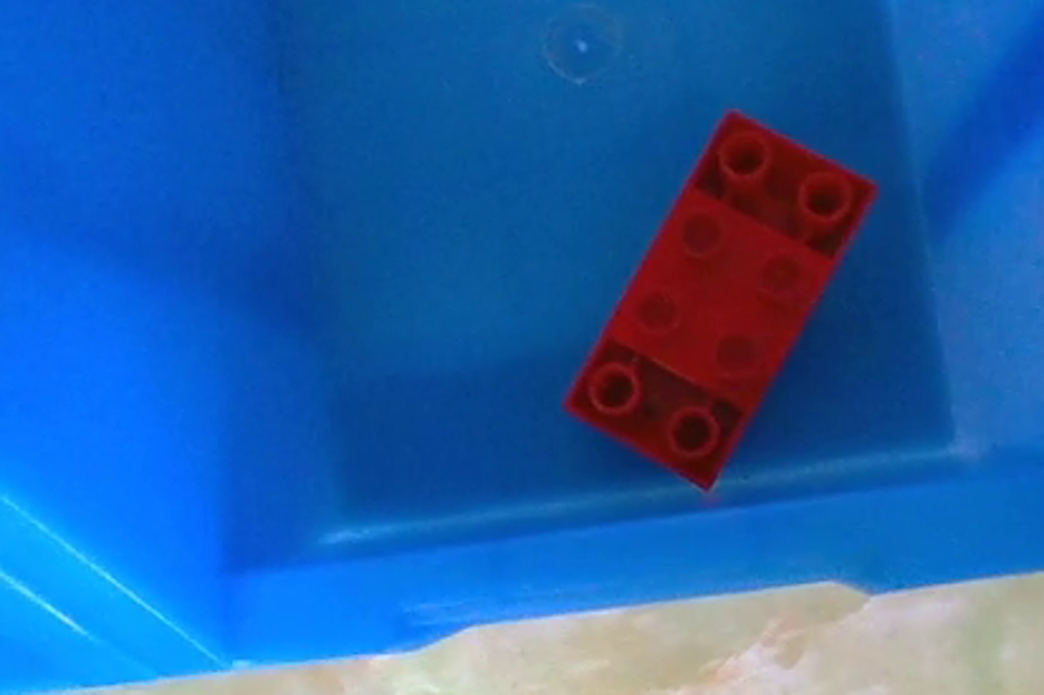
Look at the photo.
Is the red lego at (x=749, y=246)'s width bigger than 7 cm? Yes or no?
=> No.
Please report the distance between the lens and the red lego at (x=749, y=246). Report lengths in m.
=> 0.181
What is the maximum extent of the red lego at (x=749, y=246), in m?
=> 0.064
